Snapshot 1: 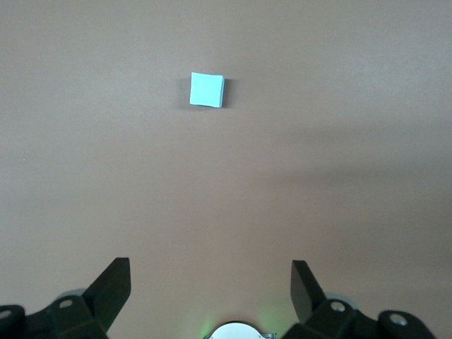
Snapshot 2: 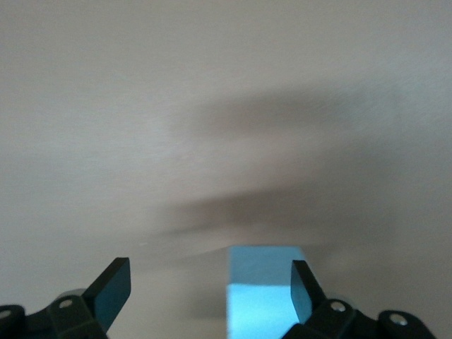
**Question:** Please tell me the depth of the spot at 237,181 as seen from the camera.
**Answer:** 226 mm

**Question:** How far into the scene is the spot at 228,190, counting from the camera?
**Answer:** 227 mm

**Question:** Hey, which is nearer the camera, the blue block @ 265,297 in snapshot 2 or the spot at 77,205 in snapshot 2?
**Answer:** the blue block @ 265,297 in snapshot 2

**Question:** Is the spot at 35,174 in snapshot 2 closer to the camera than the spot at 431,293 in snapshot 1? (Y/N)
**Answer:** Y

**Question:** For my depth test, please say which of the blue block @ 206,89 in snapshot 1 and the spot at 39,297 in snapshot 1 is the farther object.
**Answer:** the spot at 39,297 in snapshot 1

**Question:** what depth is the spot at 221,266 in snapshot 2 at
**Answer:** 236 mm

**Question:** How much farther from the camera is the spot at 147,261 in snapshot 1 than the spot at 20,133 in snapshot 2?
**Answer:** 454 mm

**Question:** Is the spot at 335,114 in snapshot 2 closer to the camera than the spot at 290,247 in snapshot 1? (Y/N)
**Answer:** Y

